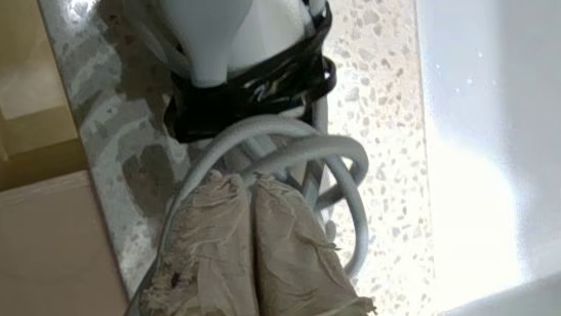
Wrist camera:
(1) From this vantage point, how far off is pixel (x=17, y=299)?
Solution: Pixel (x=17, y=299) sits about 771mm away.
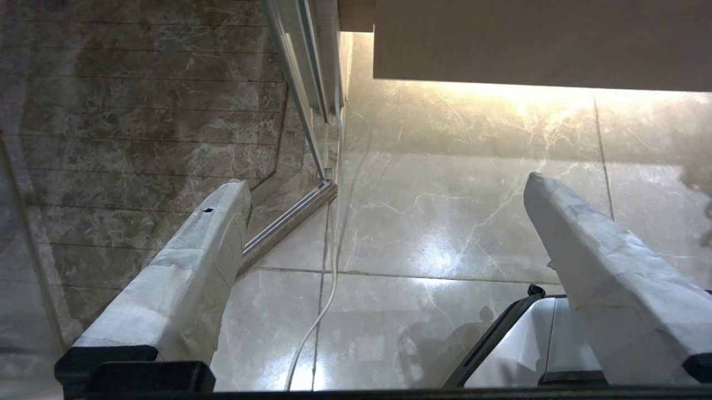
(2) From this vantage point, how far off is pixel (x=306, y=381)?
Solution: Pixel (x=306, y=381) sits about 550mm away.
